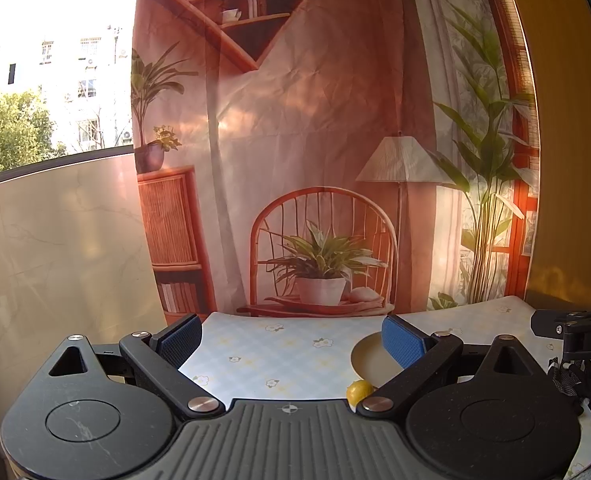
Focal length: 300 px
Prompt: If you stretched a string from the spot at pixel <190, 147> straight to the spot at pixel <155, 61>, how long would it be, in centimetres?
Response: 30.4 centimetres

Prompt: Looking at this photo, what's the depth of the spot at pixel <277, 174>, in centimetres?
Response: 75.5 centimetres.

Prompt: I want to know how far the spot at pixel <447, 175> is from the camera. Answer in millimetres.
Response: The depth is 720 millimetres.

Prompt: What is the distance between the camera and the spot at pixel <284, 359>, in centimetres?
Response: Roughly 57.9 centimetres from the viewpoint.

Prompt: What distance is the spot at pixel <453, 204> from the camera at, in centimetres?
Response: Estimated at 74.1 centimetres.

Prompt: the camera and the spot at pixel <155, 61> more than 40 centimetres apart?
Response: Yes.

